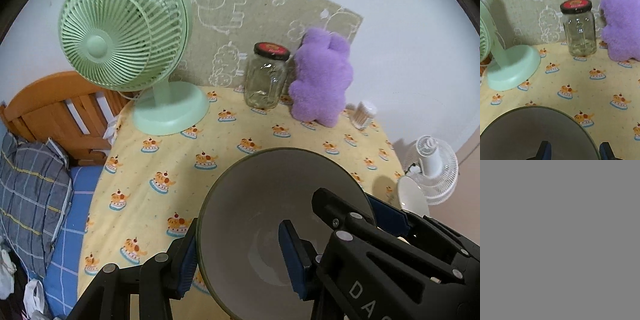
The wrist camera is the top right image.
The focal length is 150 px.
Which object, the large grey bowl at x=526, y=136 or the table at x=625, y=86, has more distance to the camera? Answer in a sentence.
Of the large grey bowl at x=526, y=136 and the table at x=625, y=86, the camera is farther from the table.
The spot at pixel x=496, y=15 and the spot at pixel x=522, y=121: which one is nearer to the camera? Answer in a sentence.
Between the spot at pixel x=496, y=15 and the spot at pixel x=522, y=121, the one that comes first in depth is the spot at pixel x=522, y=121.
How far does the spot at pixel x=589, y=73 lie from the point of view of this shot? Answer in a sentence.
The distance between the lens and the spot at pixel x=589, y=73 is 13.9 in.
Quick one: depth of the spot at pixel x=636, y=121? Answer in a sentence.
The camera sees the spot at pixel x=636, y=121 at a depth of 9.9 in.
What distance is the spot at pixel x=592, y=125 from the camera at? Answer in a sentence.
The camera sees the spot at pixel x=592, y=125 at a depth of 10.6 in.
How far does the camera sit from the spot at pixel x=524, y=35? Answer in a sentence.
As far as I can tell, the spot at pixel x=524, y=35 is 18.4 in from the camera.
